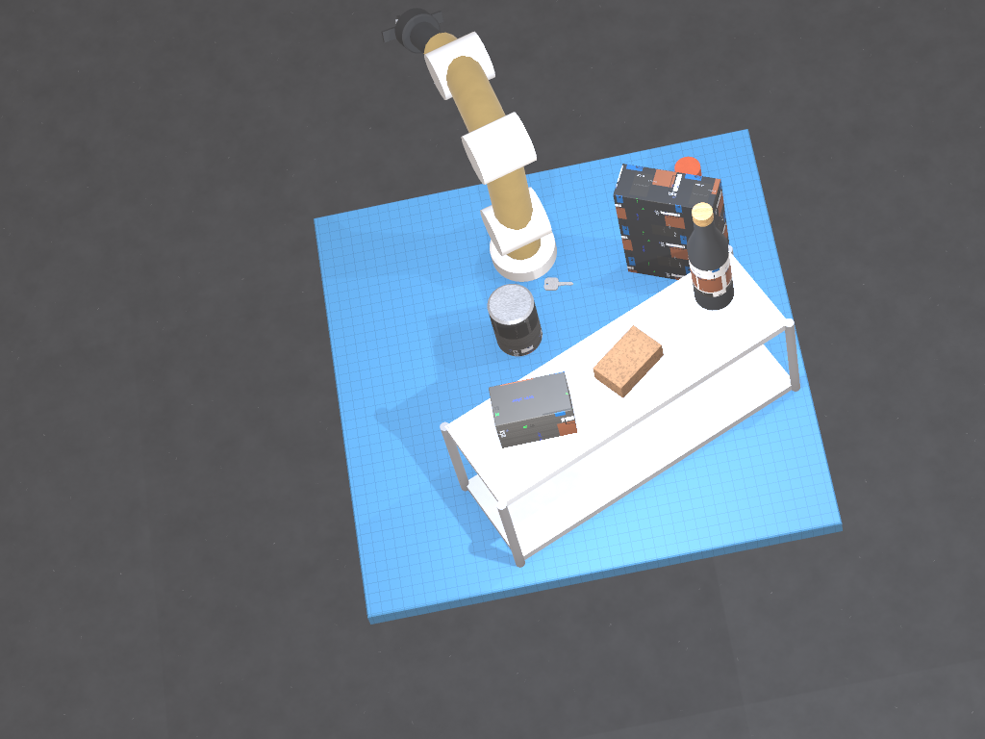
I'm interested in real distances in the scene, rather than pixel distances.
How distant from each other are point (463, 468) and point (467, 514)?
0.082m

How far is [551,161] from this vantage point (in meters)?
5.256

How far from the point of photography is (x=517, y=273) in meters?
4.318

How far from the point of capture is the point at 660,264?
14.016ft

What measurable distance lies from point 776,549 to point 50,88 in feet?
6.010

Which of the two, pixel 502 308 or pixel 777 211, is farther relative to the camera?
pixel 777 211

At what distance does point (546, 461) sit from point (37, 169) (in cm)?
186.4

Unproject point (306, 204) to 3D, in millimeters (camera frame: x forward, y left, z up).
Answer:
(5292, 366, 325)

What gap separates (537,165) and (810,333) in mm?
660

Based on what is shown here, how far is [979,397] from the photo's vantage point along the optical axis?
15.980ft

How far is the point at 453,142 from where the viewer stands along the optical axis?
5311mm

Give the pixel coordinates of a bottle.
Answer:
(709,261)

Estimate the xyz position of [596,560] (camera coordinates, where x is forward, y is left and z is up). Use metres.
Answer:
(4.084, -0.159, -0.290)

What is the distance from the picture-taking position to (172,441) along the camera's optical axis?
5.075m

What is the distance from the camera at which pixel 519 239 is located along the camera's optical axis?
13.948 ft

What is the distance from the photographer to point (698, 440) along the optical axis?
414.1 centimetres

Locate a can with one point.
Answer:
(515, 319)

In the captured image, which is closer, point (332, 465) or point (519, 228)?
point (519, 228)

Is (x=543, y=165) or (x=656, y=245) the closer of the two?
(x=656, y=245)
